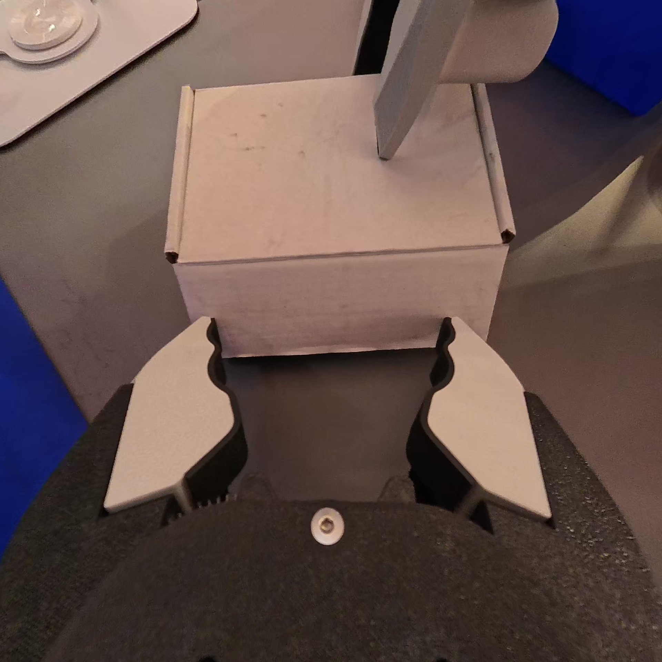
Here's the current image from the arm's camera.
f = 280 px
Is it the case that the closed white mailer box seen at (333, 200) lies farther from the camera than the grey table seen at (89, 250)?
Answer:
no
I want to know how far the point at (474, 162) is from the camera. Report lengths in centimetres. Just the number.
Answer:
12.8
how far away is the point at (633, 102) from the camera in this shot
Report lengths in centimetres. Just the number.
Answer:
18.9
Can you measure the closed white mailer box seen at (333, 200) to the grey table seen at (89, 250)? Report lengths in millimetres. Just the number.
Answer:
180
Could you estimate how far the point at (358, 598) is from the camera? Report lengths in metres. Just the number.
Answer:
0.041
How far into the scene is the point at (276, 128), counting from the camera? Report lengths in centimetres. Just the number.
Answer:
13.9
